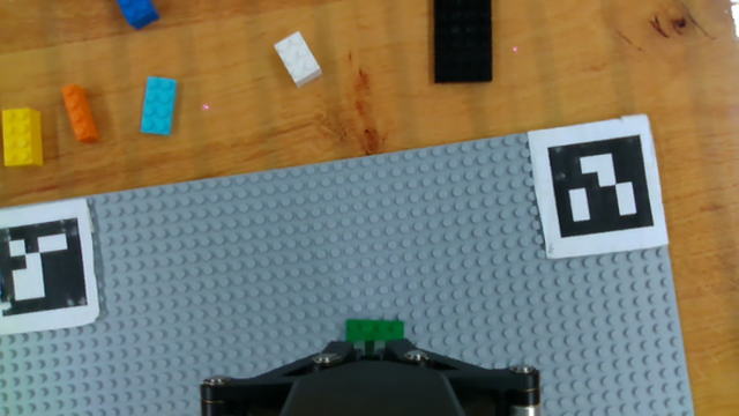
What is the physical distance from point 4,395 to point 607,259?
34.0 cm

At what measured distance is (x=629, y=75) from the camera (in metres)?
0.284

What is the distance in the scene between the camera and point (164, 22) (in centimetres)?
29.8

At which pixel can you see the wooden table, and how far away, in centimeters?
(345,104), 29.1 centimeters

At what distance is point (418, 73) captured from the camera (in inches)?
11.41

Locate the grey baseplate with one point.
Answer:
(463, 266)

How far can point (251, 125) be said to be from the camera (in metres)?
0.293

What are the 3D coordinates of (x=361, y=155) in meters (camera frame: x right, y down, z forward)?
(-0.007, -0.033, 0.290)

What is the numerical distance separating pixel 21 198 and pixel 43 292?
5.6 cm

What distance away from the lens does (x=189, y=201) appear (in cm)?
29.0

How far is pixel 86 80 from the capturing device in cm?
29.9

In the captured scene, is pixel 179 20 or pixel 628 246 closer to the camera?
pixel 628 246

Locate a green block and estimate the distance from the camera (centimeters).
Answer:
[375,331], 27.9 centimeters

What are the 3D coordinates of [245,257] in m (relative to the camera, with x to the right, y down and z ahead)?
(-0.071, 0.023, 0.288)

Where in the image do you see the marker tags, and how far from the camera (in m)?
(601, 190), 0.279 m

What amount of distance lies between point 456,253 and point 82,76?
0.769 ft

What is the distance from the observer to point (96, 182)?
296 mm

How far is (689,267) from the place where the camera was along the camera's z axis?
0.913ft

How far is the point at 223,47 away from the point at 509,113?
0.165 m
